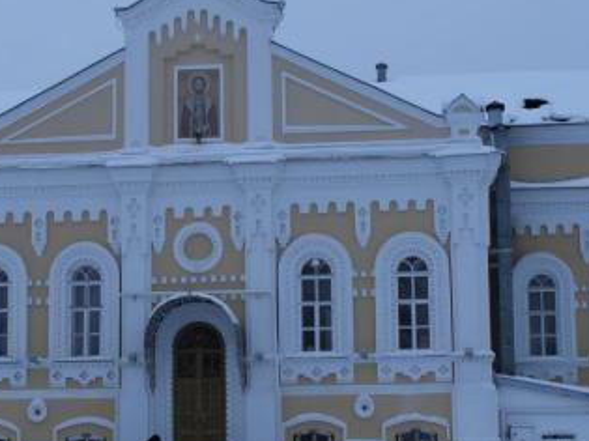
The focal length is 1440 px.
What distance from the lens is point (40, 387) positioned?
30.9 meters

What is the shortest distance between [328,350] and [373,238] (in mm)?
2549

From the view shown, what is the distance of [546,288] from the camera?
34.4m

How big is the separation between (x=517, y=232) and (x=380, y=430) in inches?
283

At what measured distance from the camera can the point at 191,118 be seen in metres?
31.1

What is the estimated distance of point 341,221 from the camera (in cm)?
3053

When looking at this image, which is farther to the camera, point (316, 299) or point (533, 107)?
point (533, 107)

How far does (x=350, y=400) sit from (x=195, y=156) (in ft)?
20.1

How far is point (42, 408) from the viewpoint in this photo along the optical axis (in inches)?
1210

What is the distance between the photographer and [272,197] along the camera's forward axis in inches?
1200

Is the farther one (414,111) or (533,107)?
(533,107)

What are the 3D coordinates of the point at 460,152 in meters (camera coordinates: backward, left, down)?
(-29.79, -3.44, -1.41)

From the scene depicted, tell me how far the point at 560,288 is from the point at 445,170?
594 centimetres

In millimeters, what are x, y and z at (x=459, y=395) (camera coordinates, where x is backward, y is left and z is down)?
(-29473, -3360, 3571)

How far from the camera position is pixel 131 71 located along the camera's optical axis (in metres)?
31.2

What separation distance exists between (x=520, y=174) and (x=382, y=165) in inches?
238

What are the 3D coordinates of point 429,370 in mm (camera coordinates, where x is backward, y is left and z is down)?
(-29755, -2777, 3106)

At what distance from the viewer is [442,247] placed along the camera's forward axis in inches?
1185

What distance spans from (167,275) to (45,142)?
13.3 feet

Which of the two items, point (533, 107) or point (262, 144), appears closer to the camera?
point (262, 144)

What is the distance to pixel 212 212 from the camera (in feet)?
101
